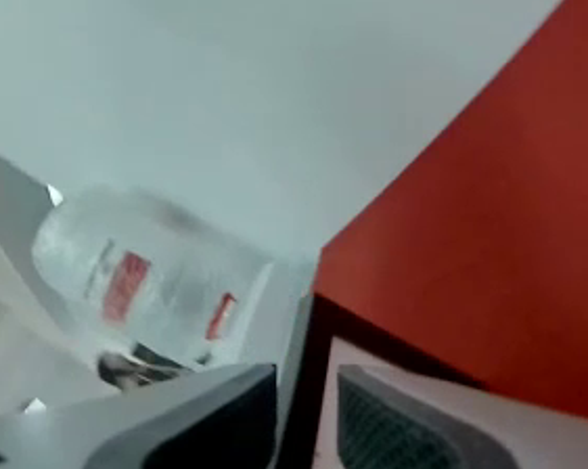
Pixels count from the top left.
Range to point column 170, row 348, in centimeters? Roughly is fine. ~64 centimeters
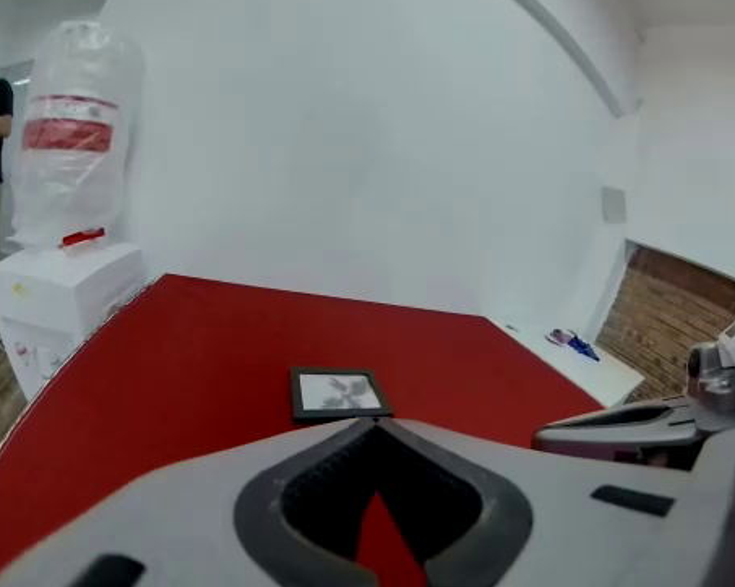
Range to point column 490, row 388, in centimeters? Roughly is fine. ~50 centimeters
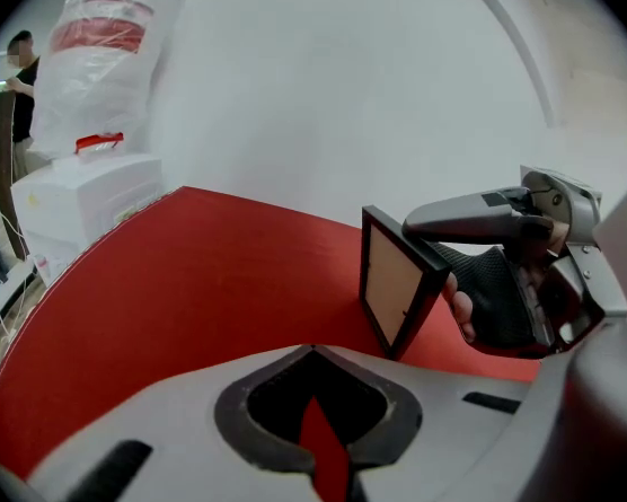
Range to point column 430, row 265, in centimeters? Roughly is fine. ~10 centimeters
